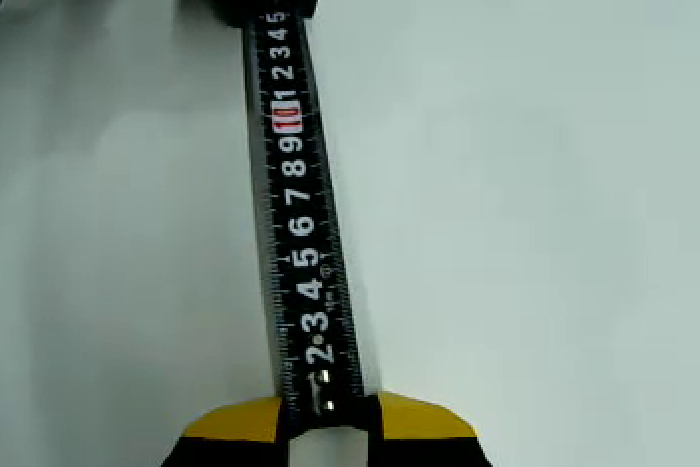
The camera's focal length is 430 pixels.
Wider than 1 centimetre? I mean the tape measure.
Answer:
yes
Looking at this photo, what's the depth of the tape measure?
Answer:
roughly 11.7 centimetres
